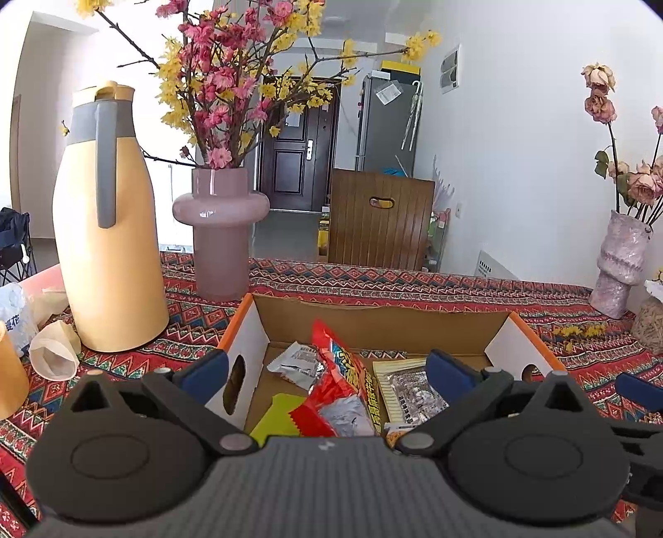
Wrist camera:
Between the open cardboard box at pixel (x=373, y=320) and the red packet at pixel (x=342, y=372), the one closer to the camera is the red packet.
By my estimate, the silver packet at pixel (x=296, y=364) is 31.5 cm from the camera.
The yellow thermos jug at pixel (x=110, y=231) has a depth from the camera of 25.9 cm.
Seen from the camera, the point at (x=209, y=92) lies at a depth of 28.2 cm.
The picture puts the point at (x=211, y=235) at a depth of 42.2 cm.
The point at (x=463, y=246) is at a depth of 172.1 cm.
The distance between the lens and the point at (x=476, y=29) is 132.3 cm.
For the point at (x=180, y=103) versus the point at (x=319, y=138), closer to the camera is the point at (x=180, y=103).
